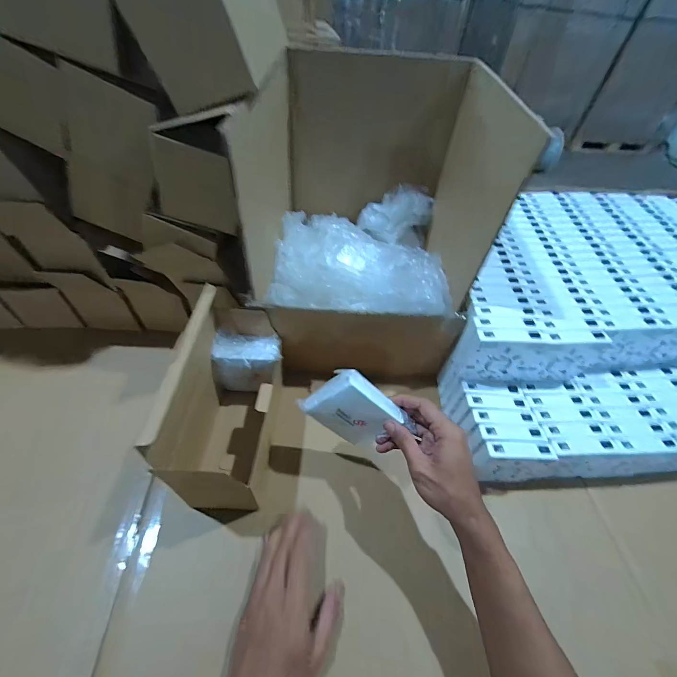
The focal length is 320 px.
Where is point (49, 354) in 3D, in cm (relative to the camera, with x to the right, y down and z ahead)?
(-51.5, 2.9, 57.6)

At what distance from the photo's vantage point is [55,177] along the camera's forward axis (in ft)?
1.277

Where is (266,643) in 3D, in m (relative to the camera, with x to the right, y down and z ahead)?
(-0.064, 0.273, 0.290)

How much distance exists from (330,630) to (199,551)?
175 millimetres

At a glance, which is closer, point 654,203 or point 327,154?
point 327,154

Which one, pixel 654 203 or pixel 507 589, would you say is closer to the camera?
pixel 507 589

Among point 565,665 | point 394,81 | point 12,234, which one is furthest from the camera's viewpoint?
point 394,81

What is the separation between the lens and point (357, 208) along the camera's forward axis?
23.93 inches

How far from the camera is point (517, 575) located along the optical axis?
29.2cm

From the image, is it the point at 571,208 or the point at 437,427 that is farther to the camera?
the point at 571,208

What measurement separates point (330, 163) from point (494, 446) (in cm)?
51.1

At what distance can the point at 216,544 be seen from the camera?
39.4cm

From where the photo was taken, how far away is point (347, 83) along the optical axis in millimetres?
489

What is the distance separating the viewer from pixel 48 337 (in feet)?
1.865

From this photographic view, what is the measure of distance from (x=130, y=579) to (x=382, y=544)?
288 millimetres

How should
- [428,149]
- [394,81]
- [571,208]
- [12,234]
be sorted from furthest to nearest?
1. [571,208]
2. [428,149]
3. [394,81]
4. [12,234]

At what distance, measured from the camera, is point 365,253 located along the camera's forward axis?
0.515 m

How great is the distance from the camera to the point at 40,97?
34.4cm

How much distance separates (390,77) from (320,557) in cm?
66.0

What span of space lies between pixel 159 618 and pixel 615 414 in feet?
1.992

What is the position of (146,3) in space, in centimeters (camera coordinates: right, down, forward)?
(-16.1, -28.2, 27.3)

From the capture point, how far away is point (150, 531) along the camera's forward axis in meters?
0.385

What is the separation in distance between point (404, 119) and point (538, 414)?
485 mm
